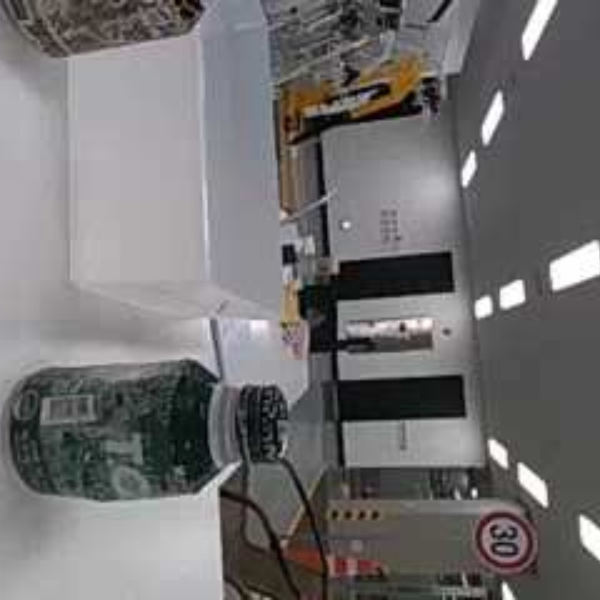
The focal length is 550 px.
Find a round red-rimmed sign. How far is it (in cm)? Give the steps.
Location: (506, 533)
Opposite edges: (476, 542), (536, 542)
Size in pixels = 536 − 476 = 60 px
True size ≈ 43.8 cm
Distance from the camera = focal length × true size / size in pixels = 550 × 43.8 / 60 = 401.5 cm
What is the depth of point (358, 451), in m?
9.49
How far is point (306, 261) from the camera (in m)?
1.94
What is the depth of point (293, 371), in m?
1.78
